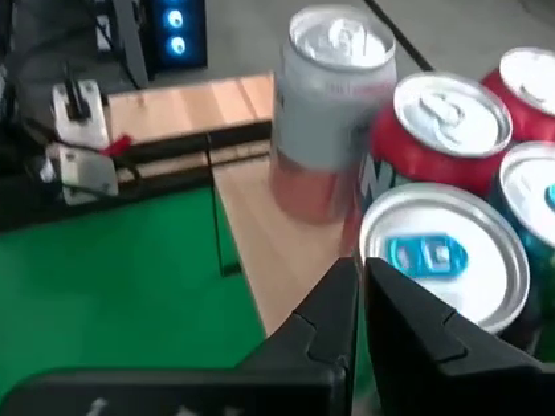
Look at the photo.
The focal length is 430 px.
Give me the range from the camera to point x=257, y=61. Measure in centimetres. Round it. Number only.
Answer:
207
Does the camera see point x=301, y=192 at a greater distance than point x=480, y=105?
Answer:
Yes
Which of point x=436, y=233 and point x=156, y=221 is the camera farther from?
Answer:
point x=156, y=221
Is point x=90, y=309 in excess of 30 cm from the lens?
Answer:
Yes
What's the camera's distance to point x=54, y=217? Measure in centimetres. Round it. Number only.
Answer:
46
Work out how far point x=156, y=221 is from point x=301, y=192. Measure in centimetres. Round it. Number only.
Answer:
24
